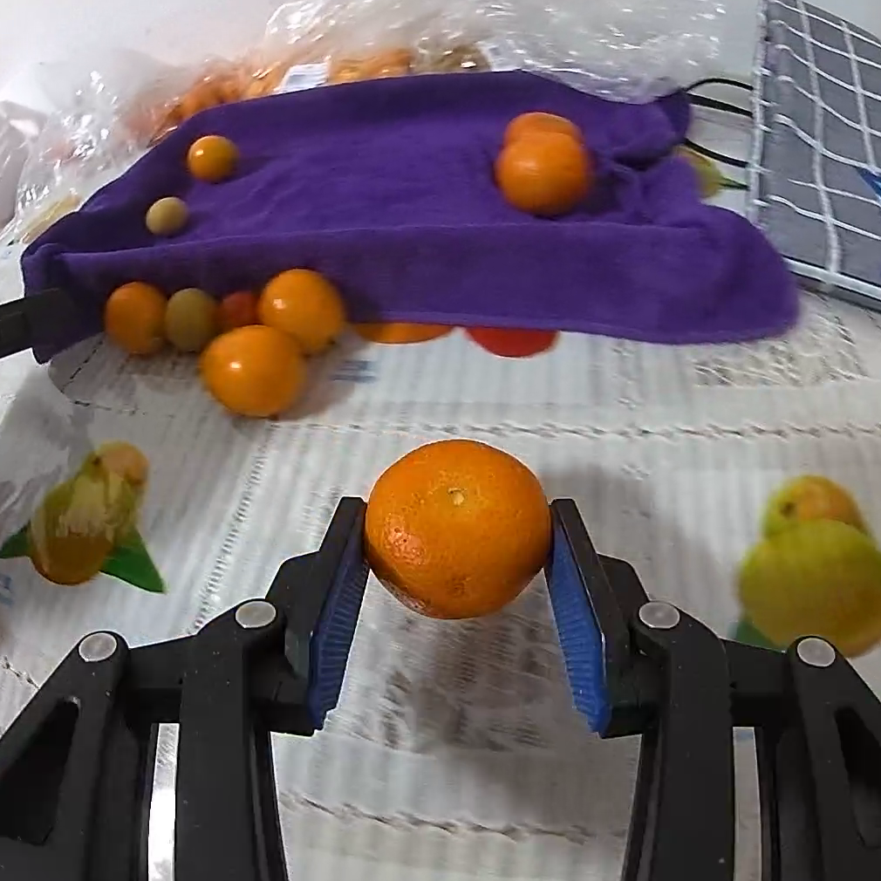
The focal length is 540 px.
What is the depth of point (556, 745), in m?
0.103
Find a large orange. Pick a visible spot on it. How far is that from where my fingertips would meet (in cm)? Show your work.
Where the fingertips would meet: at (462, 524), depth ≈ 12.9 cm
Large orange: at (458, 529), depth ≈ 10.1 cm
Forward = object depth − fingertip depth = 10.1 − 12.9 = -2.8 cm
Right of the fingertips ≈ -0.1 cm
Down from the fingertips ≈ -0.7 cm
Distance = √(forward² + right² + down²) = √((-2.8)² + (-0.1)² + (-0.7)²) = 2.9 cm
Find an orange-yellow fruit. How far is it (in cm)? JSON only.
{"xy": [250, 367], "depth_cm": 17.2}
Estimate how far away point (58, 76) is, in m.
0.311
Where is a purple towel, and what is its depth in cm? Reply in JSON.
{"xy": [366, 182], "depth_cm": 28.9}
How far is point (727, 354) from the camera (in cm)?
18.2
